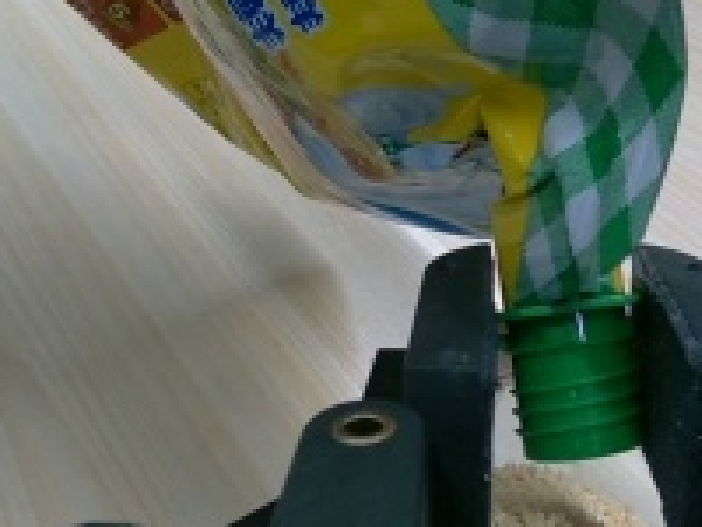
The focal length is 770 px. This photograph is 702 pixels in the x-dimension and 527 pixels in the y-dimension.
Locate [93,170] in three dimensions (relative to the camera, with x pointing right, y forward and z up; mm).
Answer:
(-90, 297, 34)

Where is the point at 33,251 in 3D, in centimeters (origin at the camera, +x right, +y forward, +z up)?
(-9.9, 26.7, 0.4)

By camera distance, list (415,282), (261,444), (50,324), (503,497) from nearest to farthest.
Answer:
(503,497) → (261,444) → (50,324) → (415,282)

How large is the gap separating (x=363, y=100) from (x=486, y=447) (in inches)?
1.64

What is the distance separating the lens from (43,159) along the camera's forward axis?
0.980ft

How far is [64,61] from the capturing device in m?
0.344

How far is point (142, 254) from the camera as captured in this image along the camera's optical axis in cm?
26.8

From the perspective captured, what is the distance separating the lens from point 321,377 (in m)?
0.236

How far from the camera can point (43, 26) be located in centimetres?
36.2

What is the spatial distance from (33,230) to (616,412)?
0.752ft

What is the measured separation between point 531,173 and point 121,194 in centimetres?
23.0

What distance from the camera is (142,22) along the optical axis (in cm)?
19.5

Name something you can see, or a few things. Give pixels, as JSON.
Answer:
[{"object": "yellow pouch", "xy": [422, 33]}]

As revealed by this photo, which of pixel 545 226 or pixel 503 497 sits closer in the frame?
pixel 545 226

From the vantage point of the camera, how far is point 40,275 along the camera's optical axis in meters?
0.259

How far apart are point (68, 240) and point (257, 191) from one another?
6.5cm

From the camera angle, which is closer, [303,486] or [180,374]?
[303,486]

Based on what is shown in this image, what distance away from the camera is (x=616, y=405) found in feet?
0.295
